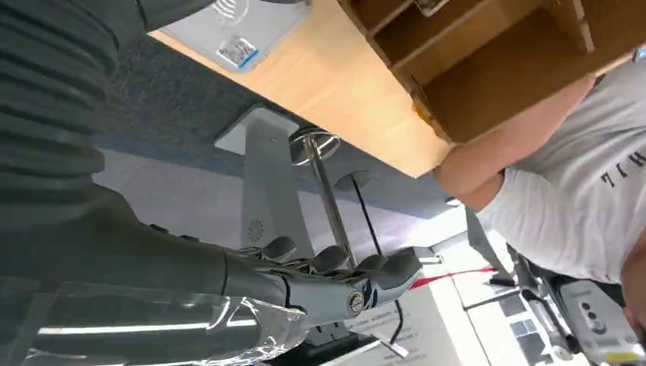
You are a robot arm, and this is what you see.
Query: Tell me the distance from the viewpoint to the QR code located at (238, 51). Answer in inches. No need to be exact.
Result: 10 inches
Query: Could you tell me whether the QR code located at (238, 51) would fit into a gap 0.39 inches wide? Yes or no?
Result: no
